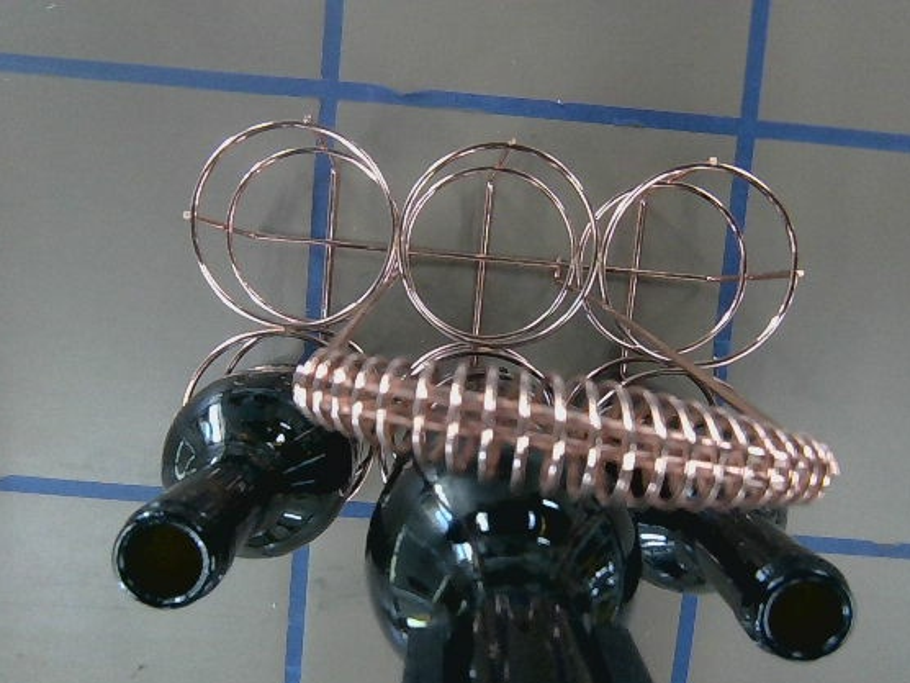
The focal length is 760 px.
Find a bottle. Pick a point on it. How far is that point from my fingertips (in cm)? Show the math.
Where the fingertips would meet: pixel (519, 673), depth: about 16.0 cm
Bottle: pixel (256, 479), depth: about 22.7 cm
Forward = object depth - fingertip depth = 22.7 - 16.0 = 6.7 cm
Right of the fingertips: about -7.4 cm
Down from the fingertips: about -3.3 cm
Total distance = sqrt(forward^2 + right^2 + down^2) = sqrt(6.7^2 + (-7.4)^2 + (-3.3)^2) = 10.5 cm
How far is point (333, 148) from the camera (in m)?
0.423
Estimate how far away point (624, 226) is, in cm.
43.2
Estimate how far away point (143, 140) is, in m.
0.423
